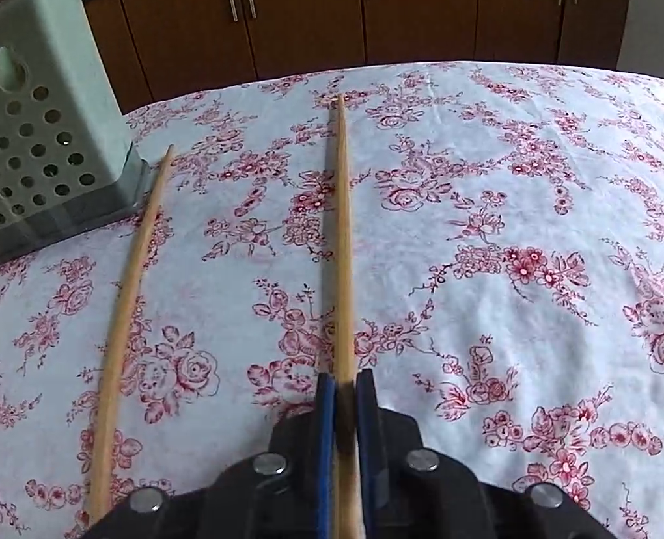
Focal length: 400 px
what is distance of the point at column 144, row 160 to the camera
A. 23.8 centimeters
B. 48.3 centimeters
A
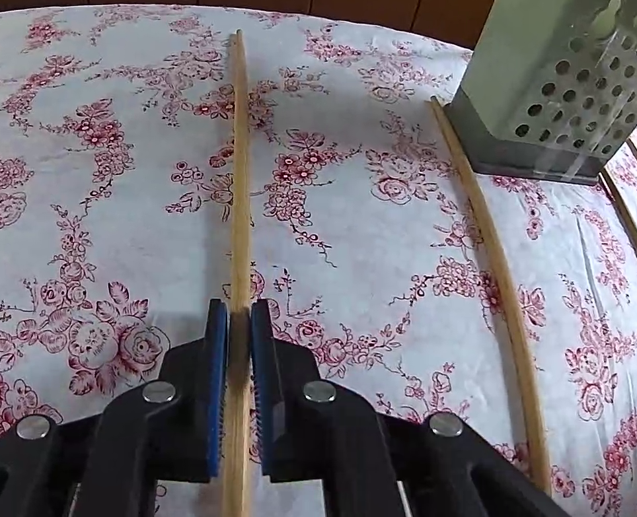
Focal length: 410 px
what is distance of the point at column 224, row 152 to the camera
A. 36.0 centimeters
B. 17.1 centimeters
B
